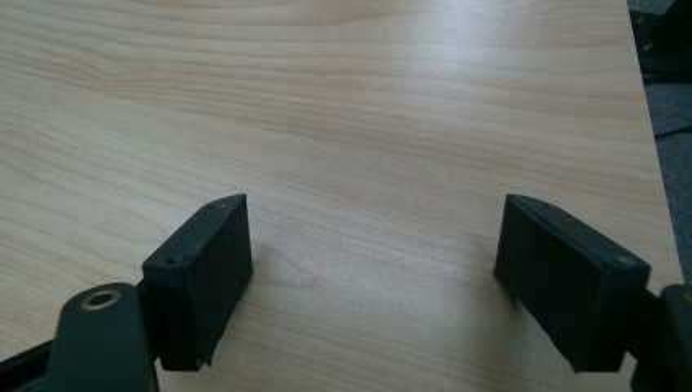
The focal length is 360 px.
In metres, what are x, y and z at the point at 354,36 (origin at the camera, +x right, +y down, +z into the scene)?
(0.004, -0.070, 0.155)

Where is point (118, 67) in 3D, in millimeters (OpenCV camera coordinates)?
(-94, -53, 146)

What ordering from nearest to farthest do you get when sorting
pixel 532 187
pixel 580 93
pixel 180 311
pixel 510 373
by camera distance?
pixel 180 311
pixel 510 373
pixel 532 187
pixel 580 93

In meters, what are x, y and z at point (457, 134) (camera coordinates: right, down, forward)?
(0.041, -0.022, 0.129)

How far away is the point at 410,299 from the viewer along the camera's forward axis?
0.101 metres

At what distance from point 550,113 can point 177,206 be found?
0.138 metres

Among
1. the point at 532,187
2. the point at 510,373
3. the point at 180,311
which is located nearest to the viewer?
the point at 180,311

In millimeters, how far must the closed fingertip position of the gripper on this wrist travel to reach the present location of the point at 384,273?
18

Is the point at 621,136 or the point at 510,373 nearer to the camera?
the point at 510,373

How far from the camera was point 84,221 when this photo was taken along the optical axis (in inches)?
4.45

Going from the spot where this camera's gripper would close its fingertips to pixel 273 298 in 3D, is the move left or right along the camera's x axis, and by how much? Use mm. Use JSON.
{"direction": "left", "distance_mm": 29}

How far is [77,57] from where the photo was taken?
0.490ft

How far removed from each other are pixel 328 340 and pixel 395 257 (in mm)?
30

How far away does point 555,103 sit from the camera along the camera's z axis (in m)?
0.136

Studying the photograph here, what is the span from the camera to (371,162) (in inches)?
4.84

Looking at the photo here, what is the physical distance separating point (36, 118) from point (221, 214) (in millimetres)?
111

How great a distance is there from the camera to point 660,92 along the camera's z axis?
1022 millimetres

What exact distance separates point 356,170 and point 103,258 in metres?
0.083

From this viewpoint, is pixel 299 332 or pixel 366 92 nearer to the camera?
pixel 299 332

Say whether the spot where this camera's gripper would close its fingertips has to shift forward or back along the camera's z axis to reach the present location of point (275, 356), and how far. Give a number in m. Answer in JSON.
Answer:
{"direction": "back", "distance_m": 0.019}

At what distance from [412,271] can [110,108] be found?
127 millimetres

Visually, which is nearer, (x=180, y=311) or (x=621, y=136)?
(x=180, y=311)

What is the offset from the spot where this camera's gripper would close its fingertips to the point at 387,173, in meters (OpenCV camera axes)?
(0.005, -0.014, 0.008)

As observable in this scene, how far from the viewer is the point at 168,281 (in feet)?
0.199

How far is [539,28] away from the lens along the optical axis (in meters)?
0.158

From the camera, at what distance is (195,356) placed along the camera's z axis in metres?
0.066

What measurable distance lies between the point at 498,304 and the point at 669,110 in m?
1.272
